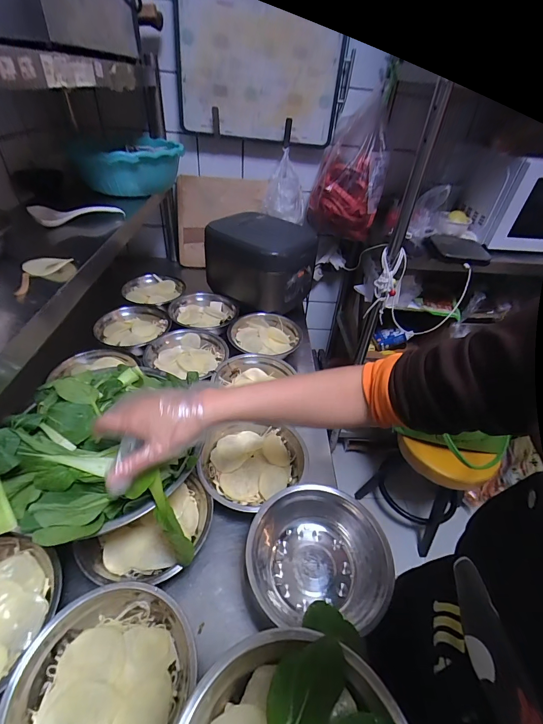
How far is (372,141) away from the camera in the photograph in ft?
3.221

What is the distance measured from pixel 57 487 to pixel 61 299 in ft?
1.758

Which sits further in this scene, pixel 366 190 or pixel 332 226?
pixel 332 226

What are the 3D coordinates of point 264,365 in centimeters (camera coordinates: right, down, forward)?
(-1.6, 0.8, 80.2)

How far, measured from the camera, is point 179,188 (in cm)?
116.0

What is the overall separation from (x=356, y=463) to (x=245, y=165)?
4.098 ft

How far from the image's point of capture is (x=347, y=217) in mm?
1094

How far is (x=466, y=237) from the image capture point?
1.037 meters

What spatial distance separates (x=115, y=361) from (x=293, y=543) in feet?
1.828

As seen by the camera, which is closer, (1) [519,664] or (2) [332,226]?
(1) [519,664]

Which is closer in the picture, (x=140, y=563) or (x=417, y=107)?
(x=140, y=563)

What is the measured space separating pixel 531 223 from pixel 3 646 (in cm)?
137.7

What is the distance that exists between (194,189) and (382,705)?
1242mm

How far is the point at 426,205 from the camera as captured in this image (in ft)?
3.357

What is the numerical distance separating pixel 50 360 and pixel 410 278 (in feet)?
3.613

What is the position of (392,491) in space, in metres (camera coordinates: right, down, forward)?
(0.524, 0.558, 1.447)

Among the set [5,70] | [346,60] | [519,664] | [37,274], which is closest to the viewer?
[519,664]

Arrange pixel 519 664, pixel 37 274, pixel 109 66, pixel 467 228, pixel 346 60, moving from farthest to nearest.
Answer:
pixel 467 228 → pixel 346 60 → pixel 109 66 → pixel 37 274 → pixel 519 664

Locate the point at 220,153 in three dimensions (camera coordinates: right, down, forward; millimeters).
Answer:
(-165, -680, 1096)

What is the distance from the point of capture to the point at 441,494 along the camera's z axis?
1.214 m

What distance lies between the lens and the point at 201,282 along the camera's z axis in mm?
1322

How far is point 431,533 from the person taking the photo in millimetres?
1238

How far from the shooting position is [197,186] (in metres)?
1.103
